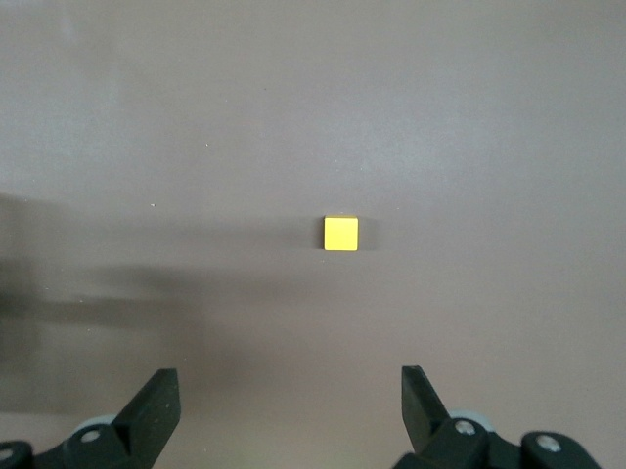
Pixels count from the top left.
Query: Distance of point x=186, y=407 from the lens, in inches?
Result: 26.7
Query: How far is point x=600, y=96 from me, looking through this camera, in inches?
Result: 22.5
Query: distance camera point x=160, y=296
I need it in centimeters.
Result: 65.1
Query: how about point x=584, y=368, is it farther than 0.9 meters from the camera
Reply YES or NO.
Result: NO
